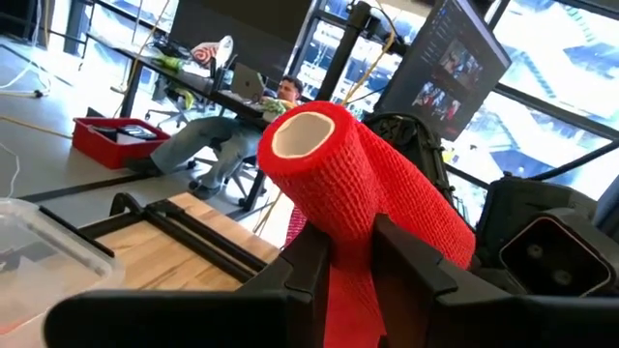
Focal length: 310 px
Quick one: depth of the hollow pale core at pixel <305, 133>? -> approx. 0.09 m
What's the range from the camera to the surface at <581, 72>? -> approx. 2.54 m
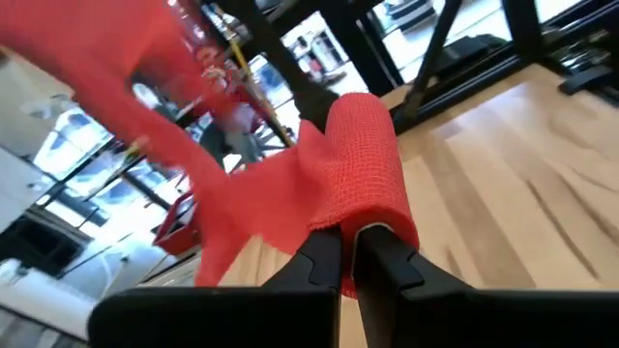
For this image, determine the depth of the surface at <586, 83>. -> approx. 0.43 m
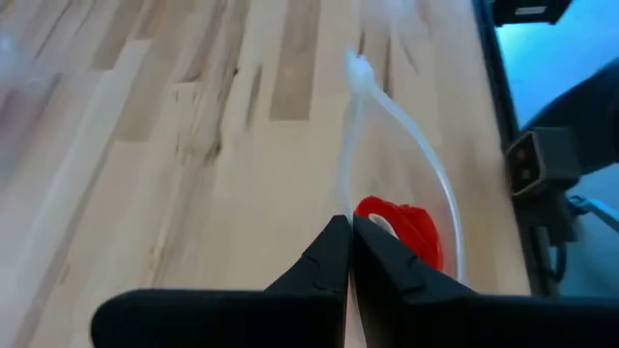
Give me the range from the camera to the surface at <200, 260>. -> approx. 0.28 m
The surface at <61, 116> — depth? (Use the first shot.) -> approx. 2.57 m
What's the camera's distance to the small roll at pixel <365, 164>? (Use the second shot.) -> approx. 0.11 m
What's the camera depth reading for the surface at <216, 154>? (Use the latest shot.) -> approx. 0.33 m
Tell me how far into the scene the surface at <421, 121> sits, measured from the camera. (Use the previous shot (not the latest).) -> approx. 0.60 m
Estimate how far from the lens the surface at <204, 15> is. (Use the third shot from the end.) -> approx. 3.31 m
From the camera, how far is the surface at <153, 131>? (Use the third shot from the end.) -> approx. 2.62 m
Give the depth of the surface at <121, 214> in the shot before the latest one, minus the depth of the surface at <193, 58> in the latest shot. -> 3.76 m
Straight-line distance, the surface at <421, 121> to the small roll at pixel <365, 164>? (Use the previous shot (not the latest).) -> approx. 0.54 m
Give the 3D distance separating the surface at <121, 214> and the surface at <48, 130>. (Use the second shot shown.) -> approx. 1.29 m
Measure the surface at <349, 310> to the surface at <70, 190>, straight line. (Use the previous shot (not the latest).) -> approx. 4.67 m
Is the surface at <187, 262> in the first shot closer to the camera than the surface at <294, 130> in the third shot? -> no
